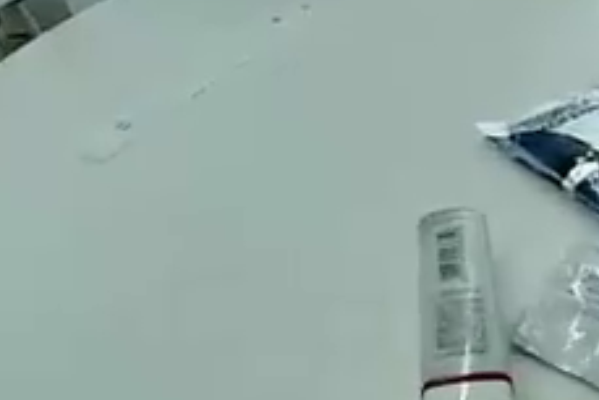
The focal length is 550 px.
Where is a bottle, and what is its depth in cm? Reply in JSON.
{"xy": [464, 380], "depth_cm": 15.9}
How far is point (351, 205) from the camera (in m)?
0.278
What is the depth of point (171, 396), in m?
0.209
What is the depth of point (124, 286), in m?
0.267
